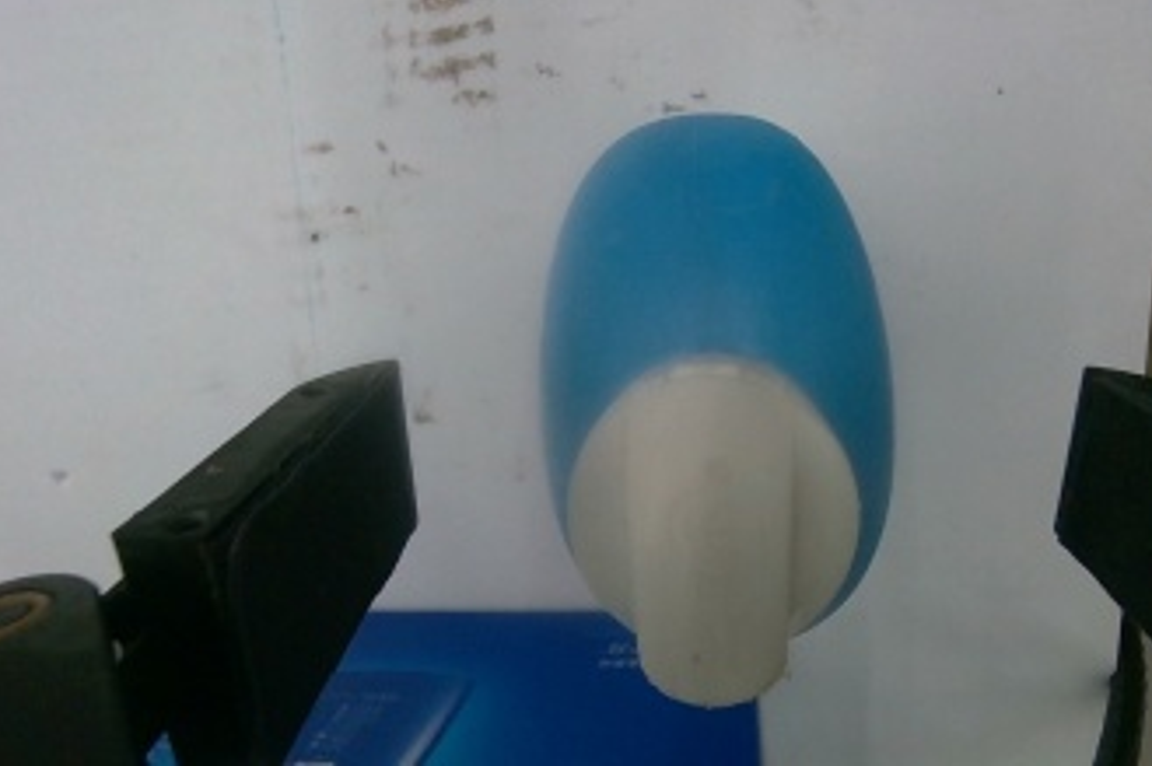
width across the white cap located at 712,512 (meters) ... 0.03
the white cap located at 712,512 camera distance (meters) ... 0.08
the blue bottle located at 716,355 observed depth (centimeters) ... 9
